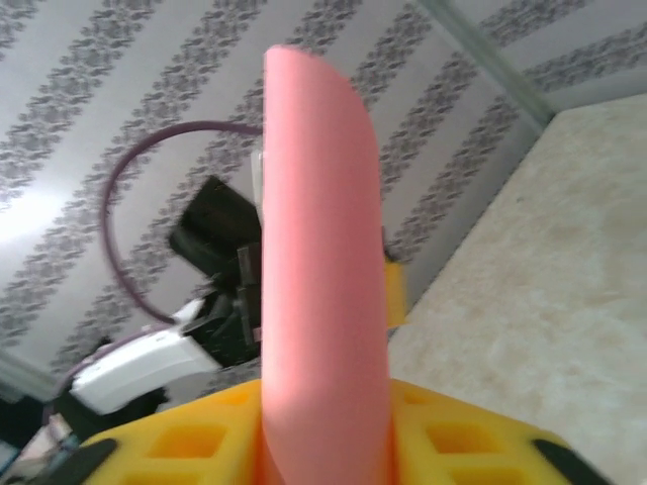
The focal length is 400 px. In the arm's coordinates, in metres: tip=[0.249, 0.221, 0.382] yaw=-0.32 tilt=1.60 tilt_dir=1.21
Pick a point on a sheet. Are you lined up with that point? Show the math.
Sheet: at (324, 253)
Going straight down, the gripper lands: below the image
Gap right in the image ≈ 0.029 m
Gap up in the image ≈ -0.004 m
Image right, in the arm's axes = (cos(yaw), sin(yaw)) = (cos(-0.32), sin(-0.32)) = (0.949, -0.315)
Image up, in the arm's axes = (-sin(yaw), cos(yaw)) = (0.315, 0.949)
Move = gap right × image right + gap up × image up = 0.029 × (0.949, -0.315) + (-0.004) × (0.315, 0.949) = (0.026, -0.013) m
Goal = tip + move = (0.249, 0.221) + (0.026, -0.013) = (0.275, 0.208) m
Length of the move = √(0.026² + (-0.013)²) = 0.029 m
Lined up (within 0.02 m)? 0.029 ≥ 0.02, so no
